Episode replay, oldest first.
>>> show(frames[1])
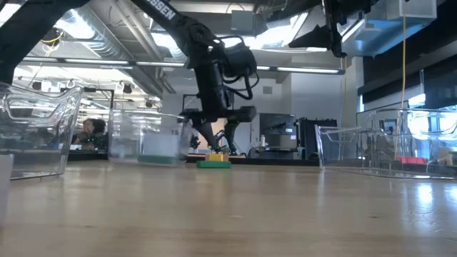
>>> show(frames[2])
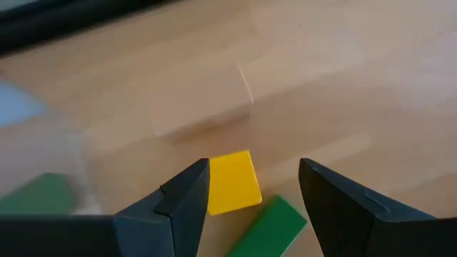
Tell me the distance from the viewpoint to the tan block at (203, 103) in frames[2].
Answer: 133 mm
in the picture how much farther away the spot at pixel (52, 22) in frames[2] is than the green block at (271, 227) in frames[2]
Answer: 23 mm
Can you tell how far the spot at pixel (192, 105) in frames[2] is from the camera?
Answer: 134 mm
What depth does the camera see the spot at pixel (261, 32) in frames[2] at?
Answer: 173 mm
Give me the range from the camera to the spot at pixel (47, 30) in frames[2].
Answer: 164 mm
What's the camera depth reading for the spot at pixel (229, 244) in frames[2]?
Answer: 144 mm
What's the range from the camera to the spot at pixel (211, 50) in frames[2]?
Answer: 168 mm
